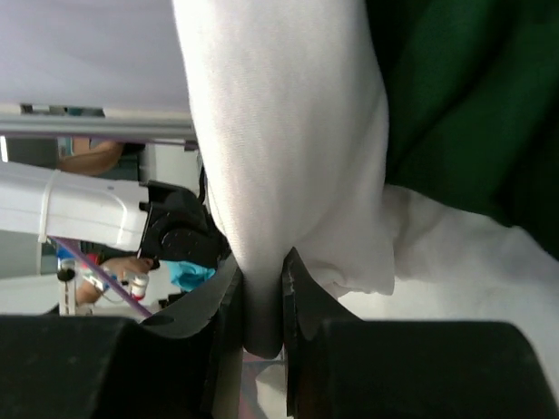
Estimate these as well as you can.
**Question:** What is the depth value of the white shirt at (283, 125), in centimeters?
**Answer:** 11.8 centimeters.

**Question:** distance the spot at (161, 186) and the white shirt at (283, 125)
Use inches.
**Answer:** 12.5 inches.

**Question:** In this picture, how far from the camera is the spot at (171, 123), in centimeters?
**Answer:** 72.5 centimeters.

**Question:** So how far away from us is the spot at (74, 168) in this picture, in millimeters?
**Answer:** 929 millimeters.

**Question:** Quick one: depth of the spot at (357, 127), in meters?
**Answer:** 0.143 meters.

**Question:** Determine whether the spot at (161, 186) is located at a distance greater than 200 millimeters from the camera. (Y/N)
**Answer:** Y.

